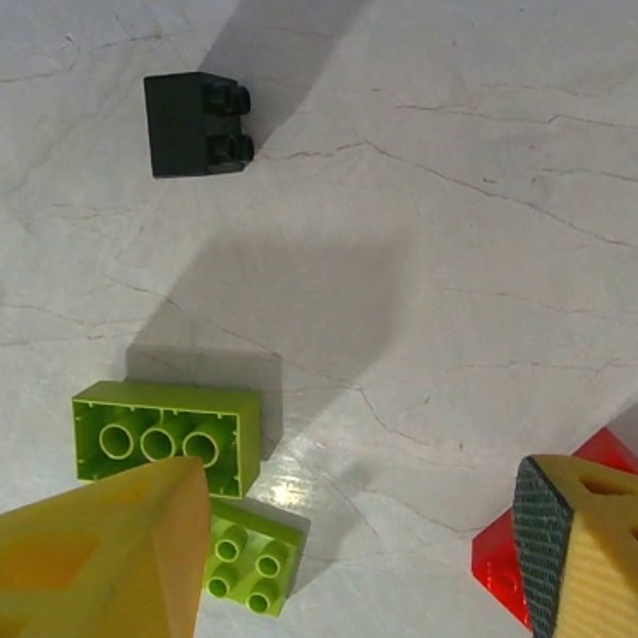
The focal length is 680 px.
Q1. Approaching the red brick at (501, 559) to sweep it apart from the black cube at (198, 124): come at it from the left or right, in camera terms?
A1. left

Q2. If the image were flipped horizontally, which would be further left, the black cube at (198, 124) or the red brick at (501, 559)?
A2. the red brick

